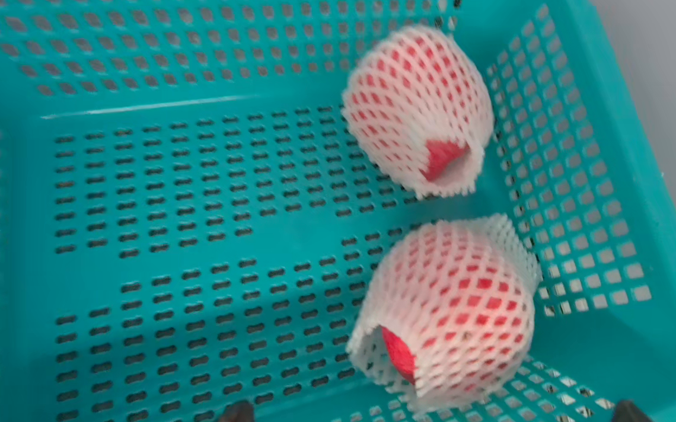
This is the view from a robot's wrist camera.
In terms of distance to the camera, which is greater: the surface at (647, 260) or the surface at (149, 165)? The surface at (149, 165).
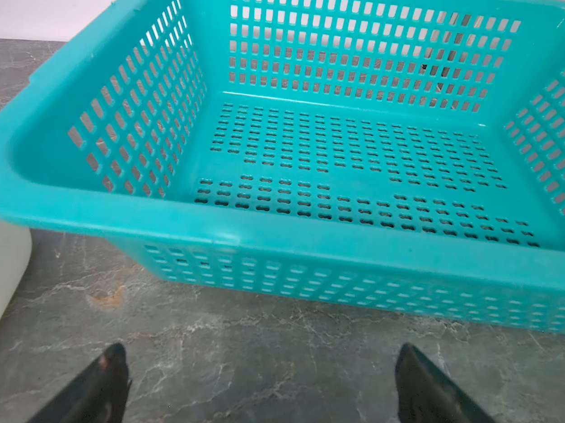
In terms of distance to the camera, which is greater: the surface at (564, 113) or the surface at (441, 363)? The surface at (564, 113).
